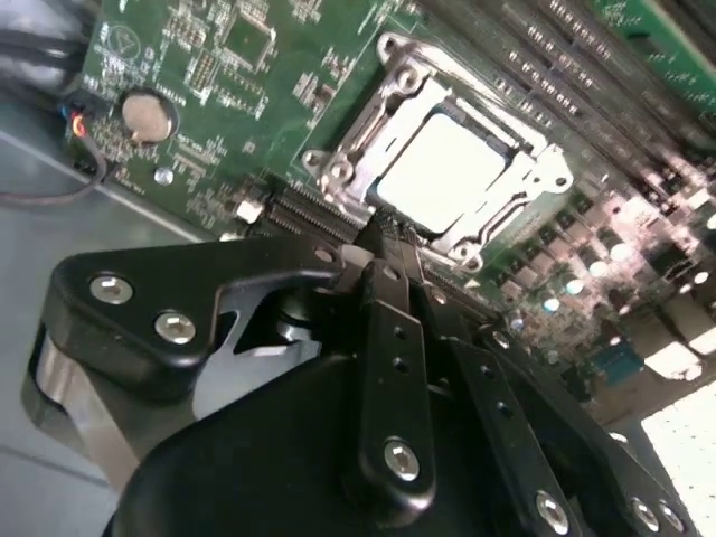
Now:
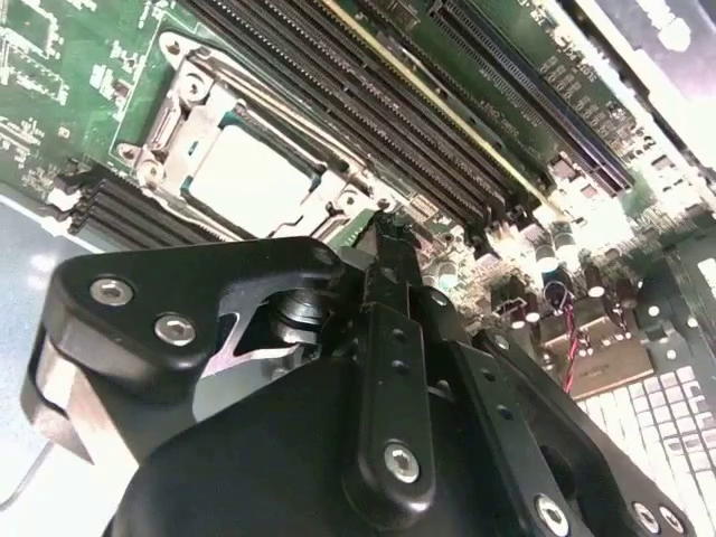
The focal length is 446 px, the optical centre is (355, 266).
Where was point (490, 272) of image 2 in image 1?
[657, 239]
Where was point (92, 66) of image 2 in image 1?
[299, 75]
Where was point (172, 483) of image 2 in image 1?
on the gripper
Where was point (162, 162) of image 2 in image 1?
[354, 163]
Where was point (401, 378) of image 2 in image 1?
on the gripper
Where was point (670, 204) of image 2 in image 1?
out of view
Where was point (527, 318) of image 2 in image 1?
[695, 279]
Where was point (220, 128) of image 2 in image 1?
[425, 120]
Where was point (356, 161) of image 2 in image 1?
[542, 141]
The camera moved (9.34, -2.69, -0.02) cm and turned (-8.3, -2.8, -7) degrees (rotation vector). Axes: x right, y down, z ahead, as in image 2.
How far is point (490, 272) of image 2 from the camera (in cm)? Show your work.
Match in image 1: (657, 239)
Lens distortion: small
Without the rotation = (657, 239) rotated by (8.3, 2.8, 7) degrees = (700, 212)
Disparity in x = 700 - 490 = 210 px
Pixels from centre = 700 - 355 = 345 px
Depth = (focal length * move right - pixels from centre * move ahead) / disparity = (446 * 9.34 - 345 * (-0.02)) / 210 = (4165.64 - (-6.9)) / 210 = 4172.54 / 210 = 19.9 cm
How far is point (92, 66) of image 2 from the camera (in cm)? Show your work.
Match in image 1: (299, 75)
Lens distortion: small
Without the rotation = (299, 75) rotated by (8.3, 2.8, 7) degrees = (347, -11)
Disparity in x = 347 - 92 = 255 px
Pixels from centre = 347 - 355 = -8 px
Depth = (focal length * move right - pixels from centre * move ahead) / disparity = (446 * 9.34 - (-8) * (-0.02)) / 255 = (4165.64 - 0.16) / 255 = 4165.48 / 255 = 16.3 cm
